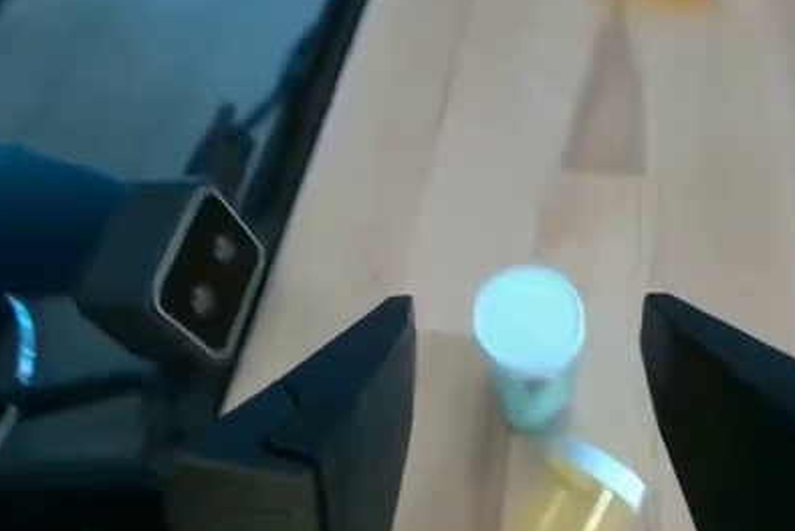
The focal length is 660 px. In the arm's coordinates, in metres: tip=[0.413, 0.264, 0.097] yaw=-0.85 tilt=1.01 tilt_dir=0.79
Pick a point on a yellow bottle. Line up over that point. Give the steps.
Yellow bottle: at (563, 501)
Where the gripper would land: (553, 462)
Gap right in the picture: about 0.003 m
Gap up in the picture: about -0.008 m
Picture right, in the arm's axes = (cos(yaw), sin(yaw)) = (cos(-0.85), sin(-0.85)) = (0.660, -0.751)
Picture up, in the arm's axes = (-sin(yaw), cos(yaw)) = (0.751, 0.660)
Move = gap right * picture right + gap up * picture up = 0.003 * (0.660, -0.751) + (-0.008) * (0.751, 0.660) = (-0.004, -0.008) m
Goal = tip + move = (0.413, 0.264) + (-0.004, -0.008) = (0.409, 0.256) m
Length of the move = sqrt((-0.004)^2 + (-0.008)^2) = 0.009 m
Lined up before moving (within 0.02 m)? 0.009 < 0.02, so yes
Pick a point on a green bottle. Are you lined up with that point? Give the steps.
Green bottle: at (529, 340)
Where the gripper would land: (553, 462)
Gap right in the picture: about -0.003 m
Gap up in the picture: about 0.017 m
Picture right, in the arm's axes = (cos(yaw), sin(yaw)) = (cos(-0.85), sin(-0.85)) = (0.660, -0.751)
Picture up, in the arm's axes = (-sin(yaw), cos(yaw)) = (0.751, 0.660)
Move = gap right * picture right + gap up * picture up = -0.003 * (0.660, -0.751) + 0.017 * (0.751, 0.660) = (0.011, 0.013) m
Goal = tip + move = (0.413, 0.264) + (0.011, 0.013) = (0.424, 0.277) m
Length of the move = sqrt(0.011^2 + 0.013^2) = 0.017 m
Lined up (within 0.02 m)? 0.017 < 0.02, so yes
